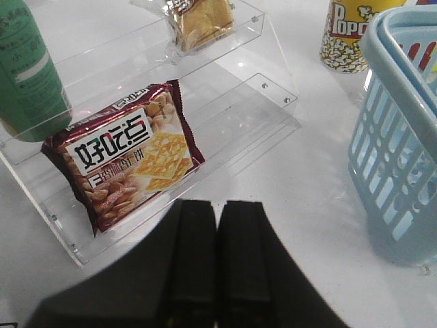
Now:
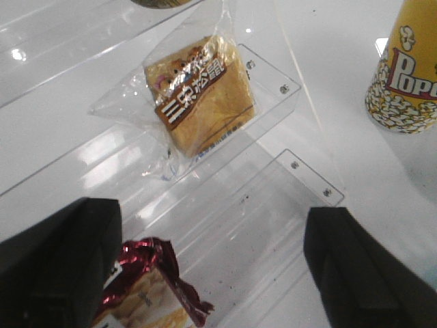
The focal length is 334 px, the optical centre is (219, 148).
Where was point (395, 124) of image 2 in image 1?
[339, 64]
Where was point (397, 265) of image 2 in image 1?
on the gripper
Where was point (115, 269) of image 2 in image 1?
[145, 90]
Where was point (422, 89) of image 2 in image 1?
[352, 29]
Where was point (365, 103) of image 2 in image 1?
[319, 54]
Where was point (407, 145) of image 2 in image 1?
[349, 80]
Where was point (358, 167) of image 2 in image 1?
[312, 92]
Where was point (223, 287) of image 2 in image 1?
[212, 155]
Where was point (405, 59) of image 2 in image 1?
[339, 7]
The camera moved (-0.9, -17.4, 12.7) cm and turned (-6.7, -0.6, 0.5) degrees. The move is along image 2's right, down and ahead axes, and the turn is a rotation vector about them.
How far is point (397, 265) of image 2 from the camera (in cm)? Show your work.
Match in image 1: it moves with the camera, so can't triangulate
Depth by eye ≈ 8.1 cm
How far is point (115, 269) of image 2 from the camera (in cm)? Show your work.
Match in image 1: (145, 90)
Lens distortion: small
With the camera's turn undone = (145, 90) rotated by (6.7, 0.6, -0.5) degrees = (146, 50)
Parallax in y = 50 − 269 = -219 px
Pixels from centre = 50 − 148 = -98 px
Depth = (focal length × move down − pixels from centre × move ahead) / parallax = (334 × (-17.4) − (-98) × 12.7) / (-219) = (-5811.6 − (-1244.6)) / (-219) = -4567 / (-219) = 20.9 cm
